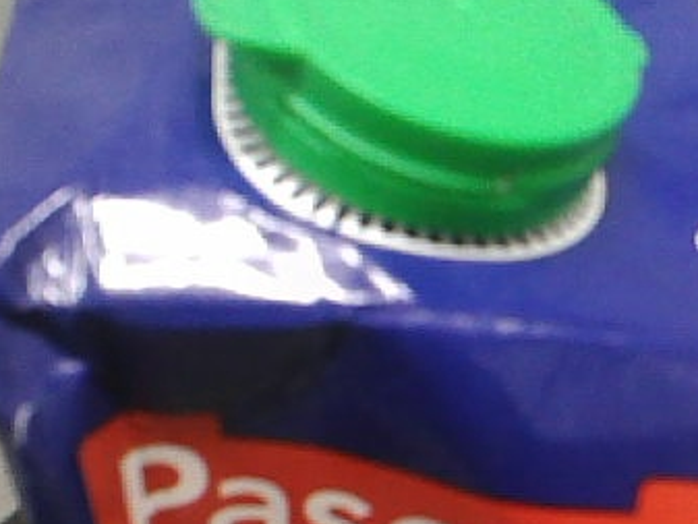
* **the surface at (129, 90) range from camera:** 7.2 centimeters
* **the surface at (307, 65) range from camera:** 6.2 centimeters
* **the surface at (369, 518) range from camera:** 6.8 centimeters
* **the surface at (620, 406) range from camera:** 6.1 centimeters
* **the surface at (193, 125) range from camera:** 6.9 centimeters
* **the surface at (179, 201) range from camera:** 6.4 centimeters
